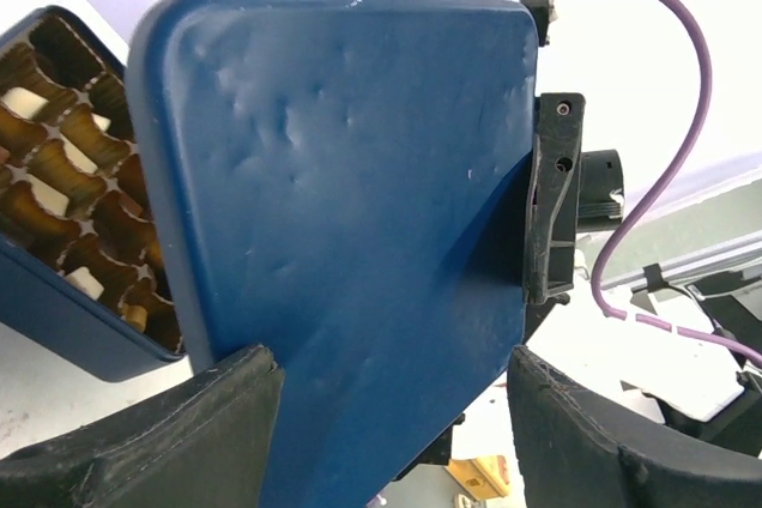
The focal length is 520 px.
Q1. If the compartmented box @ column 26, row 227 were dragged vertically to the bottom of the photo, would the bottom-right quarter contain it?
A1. no

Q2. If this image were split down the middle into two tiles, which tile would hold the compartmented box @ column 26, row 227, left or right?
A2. left

